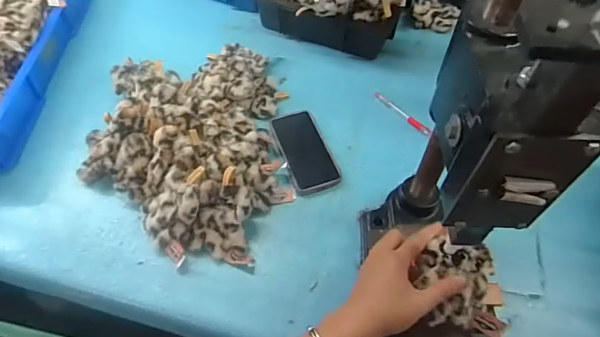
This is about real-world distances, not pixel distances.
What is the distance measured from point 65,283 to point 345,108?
53.5 cm

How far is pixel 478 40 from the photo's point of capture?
347 mm

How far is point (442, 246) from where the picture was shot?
0.47 meters

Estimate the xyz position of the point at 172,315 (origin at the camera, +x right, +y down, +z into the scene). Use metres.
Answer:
(-0.171, 0.198, 0.551)

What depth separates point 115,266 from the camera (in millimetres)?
583

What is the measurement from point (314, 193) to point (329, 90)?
0.24 metres

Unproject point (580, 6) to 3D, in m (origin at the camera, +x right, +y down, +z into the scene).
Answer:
(0.171, -0.099, 0.240)

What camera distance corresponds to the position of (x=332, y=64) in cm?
83.8

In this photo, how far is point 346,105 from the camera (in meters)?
0.77

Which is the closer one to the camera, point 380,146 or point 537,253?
point 537,253

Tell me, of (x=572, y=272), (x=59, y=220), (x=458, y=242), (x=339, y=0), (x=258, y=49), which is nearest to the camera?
(x=458, y=242)

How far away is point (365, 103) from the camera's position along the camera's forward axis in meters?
0.77

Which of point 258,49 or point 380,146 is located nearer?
point 380,146

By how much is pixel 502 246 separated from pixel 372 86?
1.243 feet

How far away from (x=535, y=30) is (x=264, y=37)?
2.421ft

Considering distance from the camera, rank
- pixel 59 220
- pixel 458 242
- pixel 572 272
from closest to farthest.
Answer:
1. pixel 458 242
2. pixel 572 272
3. pixel 59 220

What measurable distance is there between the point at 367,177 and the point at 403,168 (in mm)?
61

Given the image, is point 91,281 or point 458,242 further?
point 91,281

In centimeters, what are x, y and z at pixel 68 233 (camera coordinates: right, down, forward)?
(-35.1, 9.8, 61.7)

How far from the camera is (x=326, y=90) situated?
78.8cm

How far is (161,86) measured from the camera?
0.70 meters

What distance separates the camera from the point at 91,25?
91.2 cm

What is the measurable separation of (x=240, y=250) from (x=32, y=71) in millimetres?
517
